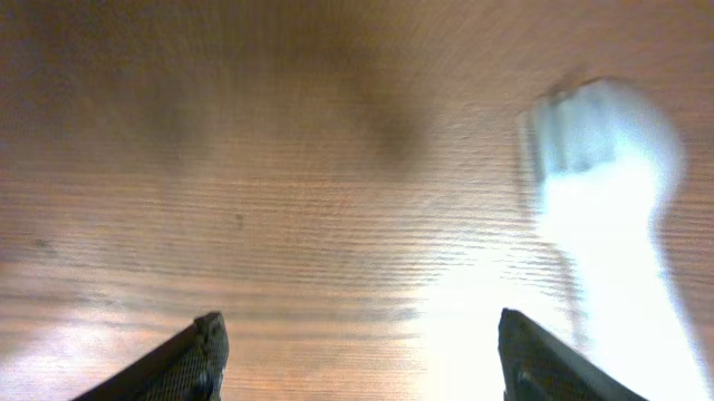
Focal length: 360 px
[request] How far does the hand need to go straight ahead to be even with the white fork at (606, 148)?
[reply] 54 mm ahead.
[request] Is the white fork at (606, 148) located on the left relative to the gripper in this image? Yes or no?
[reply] No
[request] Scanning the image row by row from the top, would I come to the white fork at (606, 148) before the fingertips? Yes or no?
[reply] Yes.
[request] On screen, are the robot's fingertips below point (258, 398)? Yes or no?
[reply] No.
